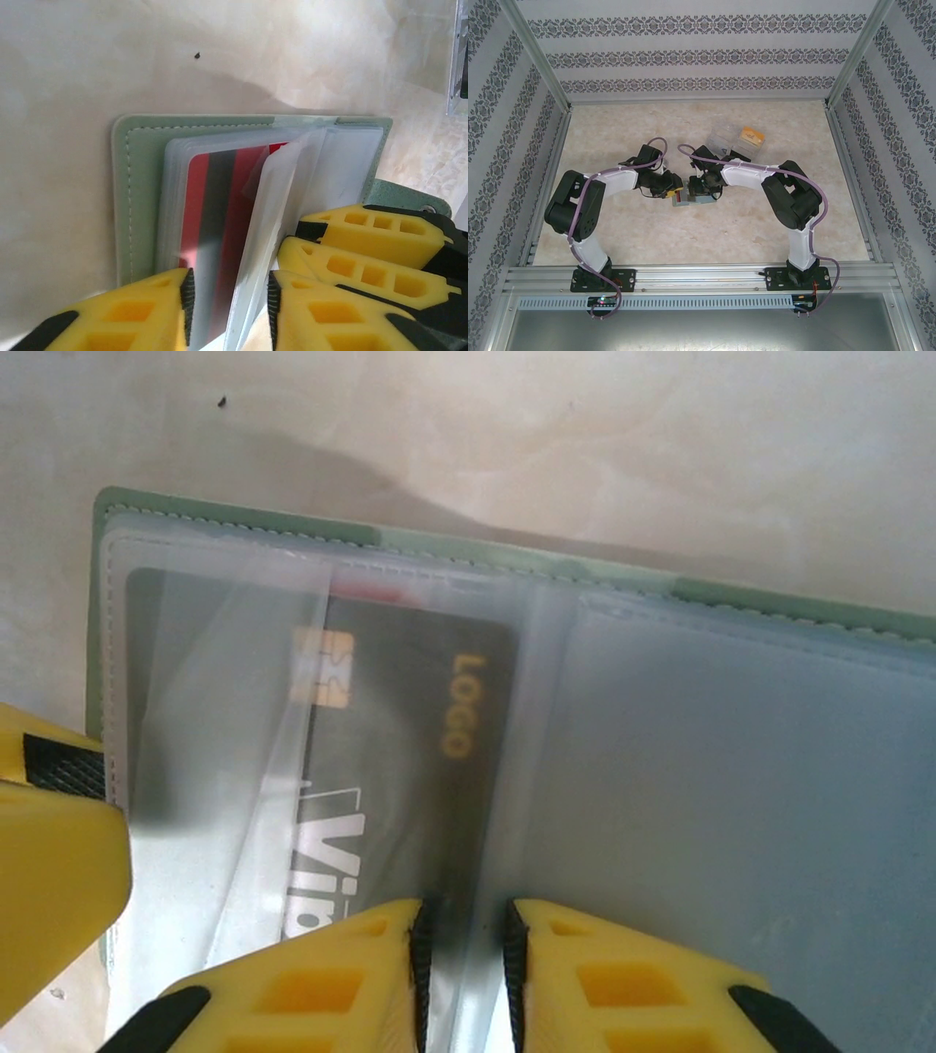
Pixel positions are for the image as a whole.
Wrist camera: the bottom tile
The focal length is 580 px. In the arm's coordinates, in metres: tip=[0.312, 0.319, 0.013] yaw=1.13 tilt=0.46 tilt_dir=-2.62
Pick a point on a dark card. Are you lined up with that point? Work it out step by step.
Dark card: at (424, 761)
Going straight down, the gripper lands at: (471, 924)
Offset right in the picture ~ -0.007 m
Offset up in the picture ~ 0.027 m
Picture right, in the arm's axes = (cos(yaw), sin(yaw)) = (cos(1.13), sin(1.13)) = (0.427, 0.904)
Picture up, in the arm's axes = (-sin(yaw), cos(yaw)) = (-0.904, 0.427)
Move = offset right * picture right + offset up * picture up = -0.007 * (0.427, 0.904) + 0.027 * (-0.904, 0.427) = (-0.027, 0.005) m
New position = tip + move = (0.312, 0.319) + (-0.027, 0.005) = (0.285, 0.324) m
Length of the move = sqrt((-0.027)**2 + 0.005**2) = 0.027 m
Lined up (within 0.02 m)? 0.027 >= 0.02, so no
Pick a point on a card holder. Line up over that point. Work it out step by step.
Card holder: at (730, 791)
Going straight down, the gripper lands at: (471, 924)
Offset right in the picture ~ 0.037 m
Offset up in the picture ~ 0.027 m
Picture right, in the arm's axes = (cos(yaw), sin(yaw)) = (cos(1.13), sin(1.13)) = (0.427, 0.904)
Picture up, in the arm's axes = (-sin(yaw), cos(yaw)) = (-0.904, 0.427)
Move = offset right * picture right + offset up * picture up = 0.037 * (0.427, 0.904) + 0.027 * (-0.904, 0.427) = (-0.009, 0.045) m
New position = tip + move = (0.312, 0.319) + (-0.009, 0.045) = (0.303, 0.364) m
Length of the move = sqrt((-0.009)**2 + 0.045**2) = 0.046 m
Lined up to begin with (within 0.02 m)? 0.046 >= 0.02, so no
